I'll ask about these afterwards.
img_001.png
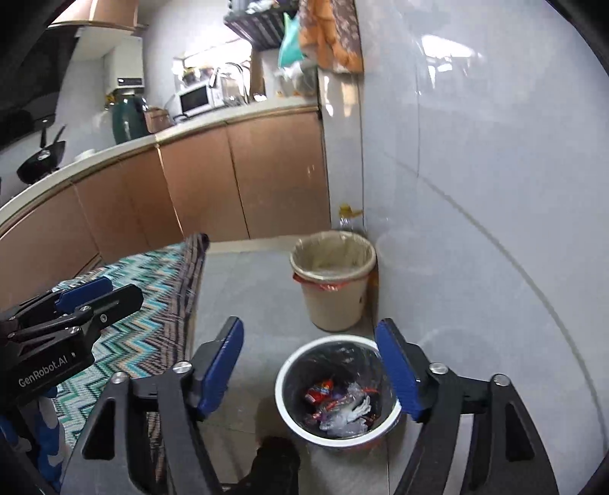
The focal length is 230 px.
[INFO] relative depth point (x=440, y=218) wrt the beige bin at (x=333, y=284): -38.8 centimeters
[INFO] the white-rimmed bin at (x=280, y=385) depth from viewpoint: 40.3 centimeters
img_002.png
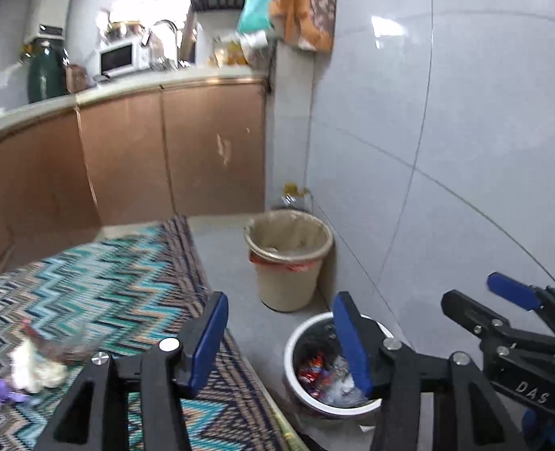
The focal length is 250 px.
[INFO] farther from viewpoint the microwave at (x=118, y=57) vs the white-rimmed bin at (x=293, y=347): the microwave
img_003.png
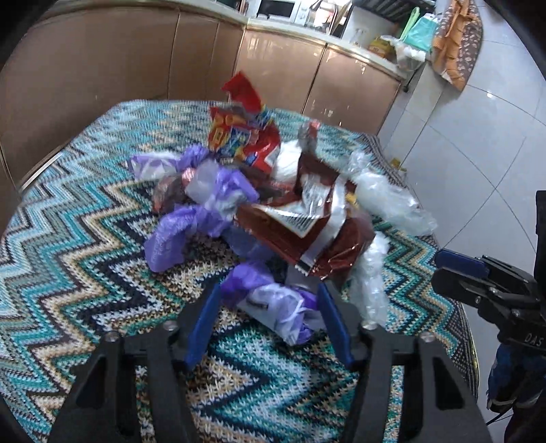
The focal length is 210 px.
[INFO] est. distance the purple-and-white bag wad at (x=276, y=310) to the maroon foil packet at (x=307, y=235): 4.9 centimeters
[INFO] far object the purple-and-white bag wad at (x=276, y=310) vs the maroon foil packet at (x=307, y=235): the maroon foil packet
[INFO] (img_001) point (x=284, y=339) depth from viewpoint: 81.1 centimeters
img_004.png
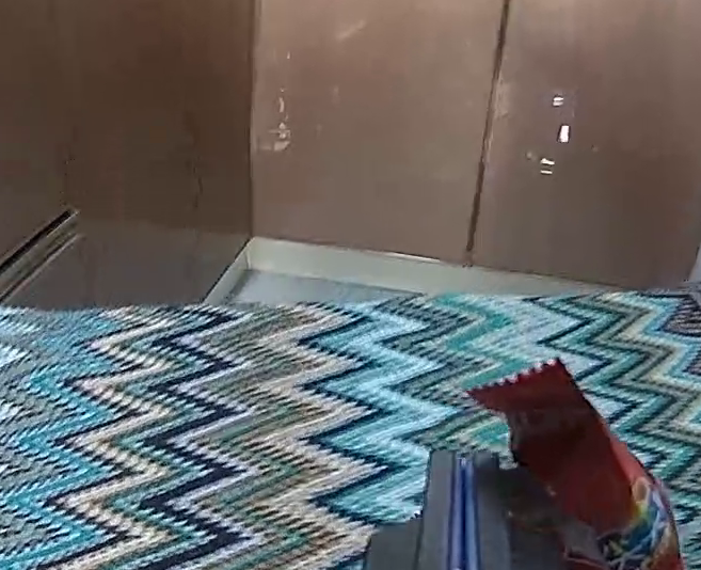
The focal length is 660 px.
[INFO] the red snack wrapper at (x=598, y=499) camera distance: 10.9 centimeters
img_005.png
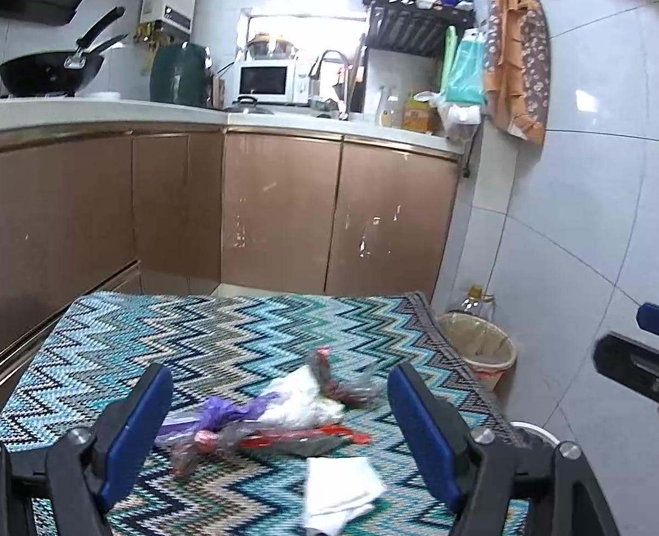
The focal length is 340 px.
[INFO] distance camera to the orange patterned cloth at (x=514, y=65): 78.0 centimeters
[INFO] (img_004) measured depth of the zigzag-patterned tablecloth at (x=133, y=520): 29.4 centimeters
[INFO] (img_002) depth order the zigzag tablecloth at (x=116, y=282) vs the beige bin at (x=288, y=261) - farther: the beige bin
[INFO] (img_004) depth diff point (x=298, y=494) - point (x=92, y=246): -42.6 centimeters
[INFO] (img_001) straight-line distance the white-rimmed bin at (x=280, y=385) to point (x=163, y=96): 203.4 centimeters
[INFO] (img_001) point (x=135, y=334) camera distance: 26.7 centimeters
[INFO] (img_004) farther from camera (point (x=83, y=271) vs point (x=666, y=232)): point (x=666, y=232)
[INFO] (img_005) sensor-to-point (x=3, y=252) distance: 31.8 centimeters
